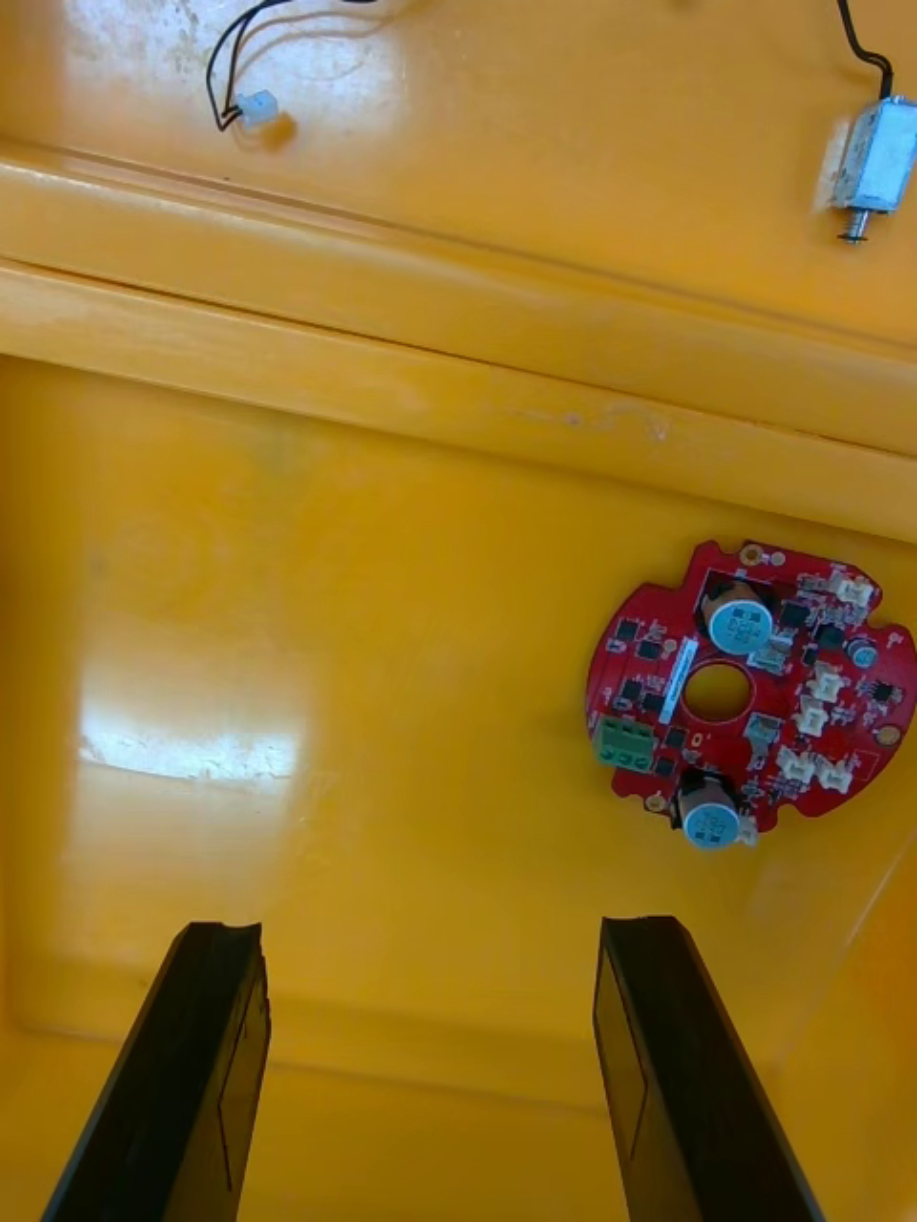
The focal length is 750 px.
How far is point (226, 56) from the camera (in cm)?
16.4
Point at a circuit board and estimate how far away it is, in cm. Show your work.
Position in the image: (753, 697)
Edge pixels: (612, 785), (880, 599)
Size in the image = √((880 - 612)² + (785 - 599)²) = 326 px
Real size ≈ 9.2 cm
Depth = focal length × real size / size in the image = 750 × 9.2 / 326 = 21.2 cm
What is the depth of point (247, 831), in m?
0.25
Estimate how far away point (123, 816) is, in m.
0.25
